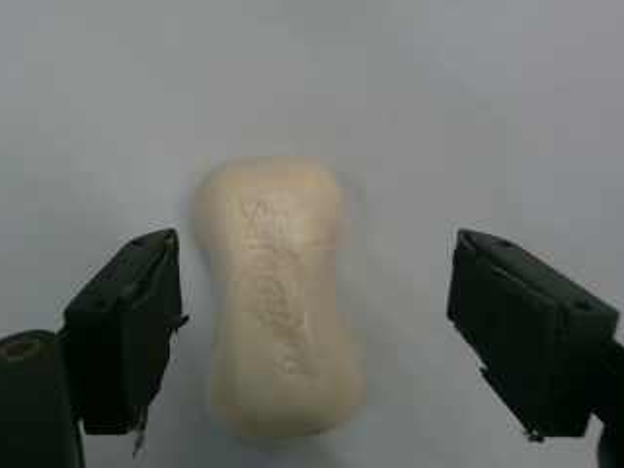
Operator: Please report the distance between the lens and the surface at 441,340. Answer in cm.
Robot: 16.3
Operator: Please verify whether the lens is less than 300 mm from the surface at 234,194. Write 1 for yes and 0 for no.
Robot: 1
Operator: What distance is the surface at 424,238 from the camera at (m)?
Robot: 0.168
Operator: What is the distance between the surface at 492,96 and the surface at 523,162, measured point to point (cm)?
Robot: 3.0
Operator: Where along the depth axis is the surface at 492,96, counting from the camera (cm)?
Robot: 18.0
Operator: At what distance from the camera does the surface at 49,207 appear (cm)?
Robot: 15.9
